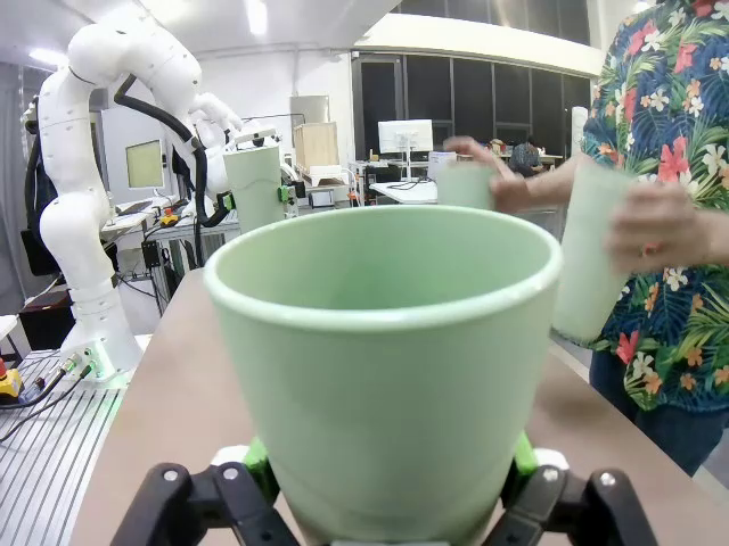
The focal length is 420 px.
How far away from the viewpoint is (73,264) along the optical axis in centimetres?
69.2

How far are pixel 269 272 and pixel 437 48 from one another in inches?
223.49

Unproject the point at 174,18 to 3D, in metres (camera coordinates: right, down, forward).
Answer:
(-1.764, -2.597, 3.157)

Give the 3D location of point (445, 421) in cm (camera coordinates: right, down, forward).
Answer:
(1.6, 2.4, 7.1)

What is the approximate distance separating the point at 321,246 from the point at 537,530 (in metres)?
0.10

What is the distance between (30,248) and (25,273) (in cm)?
118.4

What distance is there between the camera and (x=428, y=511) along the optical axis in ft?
0.28

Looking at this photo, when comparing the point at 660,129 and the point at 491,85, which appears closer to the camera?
the point at 660,129

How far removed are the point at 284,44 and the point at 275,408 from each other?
5436mm

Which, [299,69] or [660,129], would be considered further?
[299,69]

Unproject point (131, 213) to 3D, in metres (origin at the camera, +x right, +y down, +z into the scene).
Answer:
(-1.412, -0.458, 2.320)

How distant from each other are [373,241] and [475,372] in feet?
0.22

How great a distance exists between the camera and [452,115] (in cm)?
515.1

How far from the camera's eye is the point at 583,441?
1.057 feet

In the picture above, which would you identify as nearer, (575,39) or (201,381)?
(201,381)

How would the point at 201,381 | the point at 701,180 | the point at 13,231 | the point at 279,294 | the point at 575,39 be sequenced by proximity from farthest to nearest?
the point at 575,39
the point at 13,231
the point at 201,381
the point at 701,180
the point at 279,294

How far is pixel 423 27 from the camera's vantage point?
4621 mm

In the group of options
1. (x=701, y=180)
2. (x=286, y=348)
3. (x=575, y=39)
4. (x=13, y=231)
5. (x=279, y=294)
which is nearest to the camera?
(x=286, y=348)

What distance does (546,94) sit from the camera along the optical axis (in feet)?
17.02

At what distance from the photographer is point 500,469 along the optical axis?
8.9 cm

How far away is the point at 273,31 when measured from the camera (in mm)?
4020

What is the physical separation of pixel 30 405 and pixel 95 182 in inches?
21.18

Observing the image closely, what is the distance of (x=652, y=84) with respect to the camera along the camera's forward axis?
38.6 centimetres
